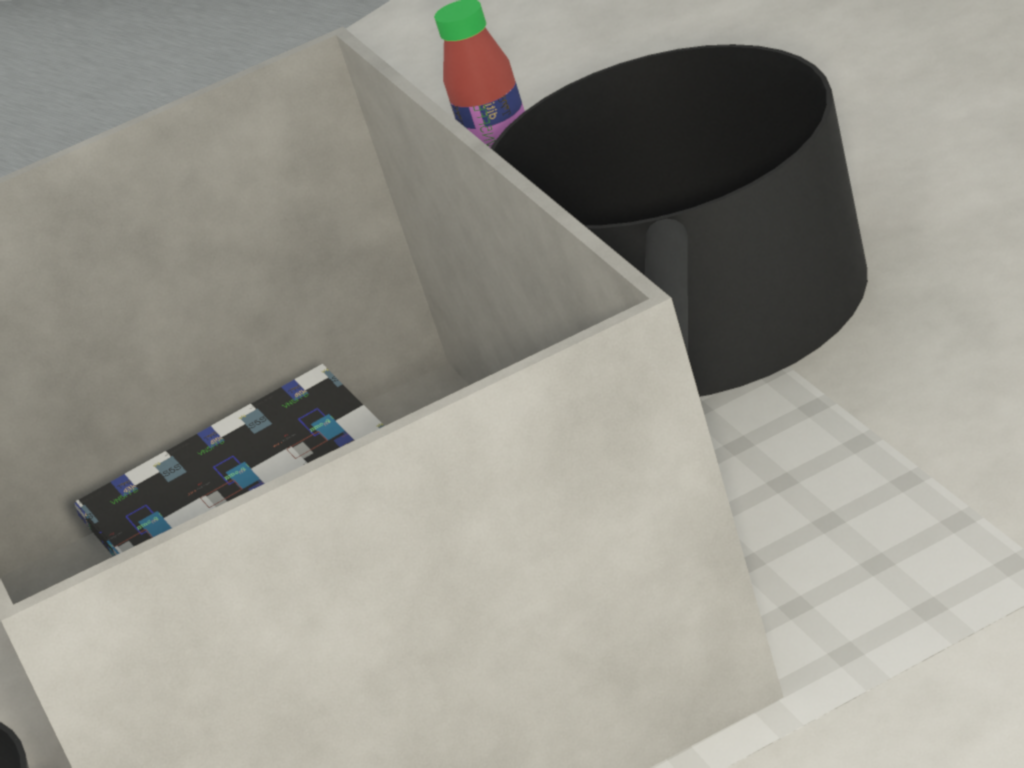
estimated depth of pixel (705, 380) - 1.4 metres
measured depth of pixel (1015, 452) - 1.3 metres
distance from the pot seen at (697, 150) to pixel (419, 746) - 0.5 metres
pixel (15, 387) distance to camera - 1.4 metres
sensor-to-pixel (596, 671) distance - 1.1 metres
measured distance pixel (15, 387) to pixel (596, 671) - 0.4 metres
